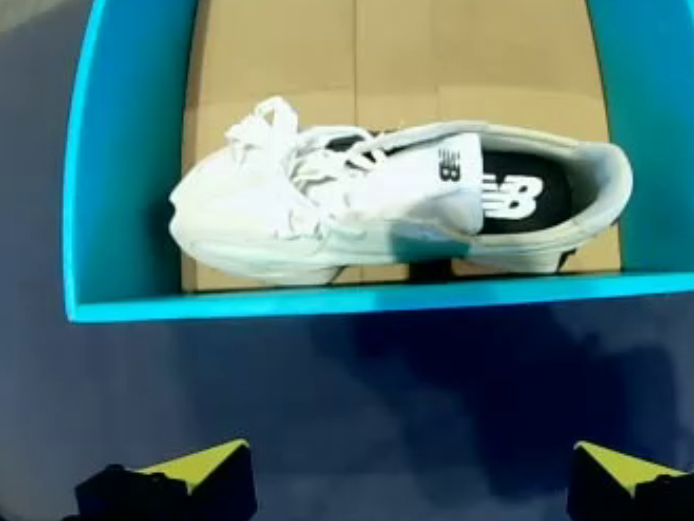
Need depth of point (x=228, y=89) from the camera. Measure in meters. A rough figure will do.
0.34 meters

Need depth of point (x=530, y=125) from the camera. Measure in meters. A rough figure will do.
0.32 meters

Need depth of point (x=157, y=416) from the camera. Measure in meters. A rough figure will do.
0.34 meters

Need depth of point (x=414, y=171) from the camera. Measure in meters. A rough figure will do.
0.22 meters

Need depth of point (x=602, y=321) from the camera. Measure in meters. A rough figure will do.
0.31 meters

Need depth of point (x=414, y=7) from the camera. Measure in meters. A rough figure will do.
0.33 meters

